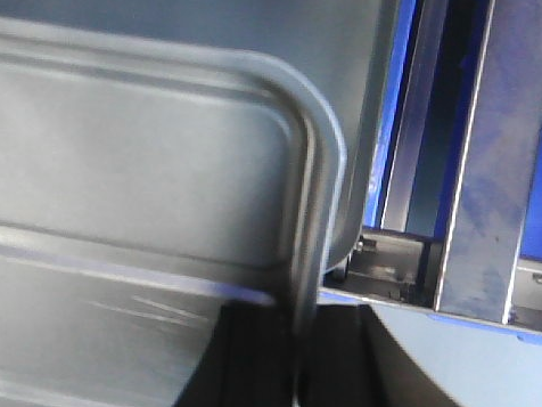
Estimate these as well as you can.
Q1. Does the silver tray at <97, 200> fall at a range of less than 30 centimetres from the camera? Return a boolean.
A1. true

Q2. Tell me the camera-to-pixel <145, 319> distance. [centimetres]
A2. 13.8

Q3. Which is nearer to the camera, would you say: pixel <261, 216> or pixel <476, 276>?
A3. pixel <261, 216>

